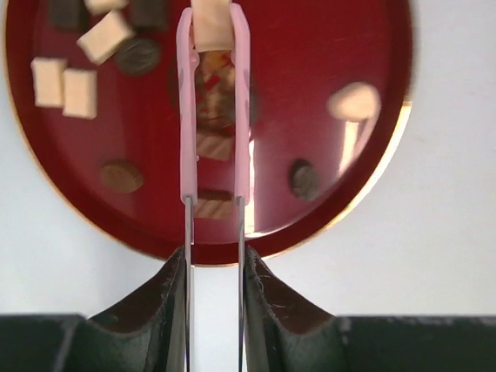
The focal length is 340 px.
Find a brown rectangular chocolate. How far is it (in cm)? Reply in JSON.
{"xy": [67, 13], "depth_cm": 24.0}
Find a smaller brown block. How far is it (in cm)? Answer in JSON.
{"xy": [214, 205], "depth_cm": 28.8}
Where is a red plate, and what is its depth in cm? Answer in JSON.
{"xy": [315, 45], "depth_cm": 25.9}
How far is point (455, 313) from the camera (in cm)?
34.5
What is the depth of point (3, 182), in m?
0.302
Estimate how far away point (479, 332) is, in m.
0.033
